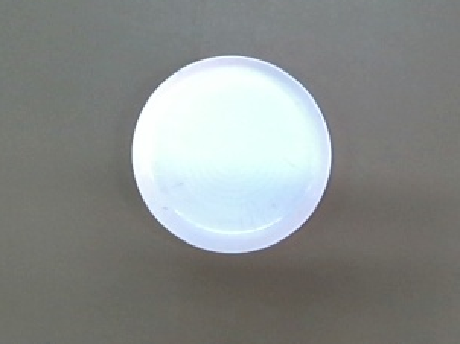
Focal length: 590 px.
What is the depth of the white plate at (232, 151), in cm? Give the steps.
True span: about 18.6 cm
Edge pixels: (133, 154), (331, 154)
Span in pixels = 331 - 133 = 198 px
Distance from the camera = focal length * true span / span in pixels = 590 * 18.6 / 198 = 55.4 cm
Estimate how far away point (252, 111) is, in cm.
55.9
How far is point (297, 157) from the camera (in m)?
0.56
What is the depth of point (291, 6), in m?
0.55
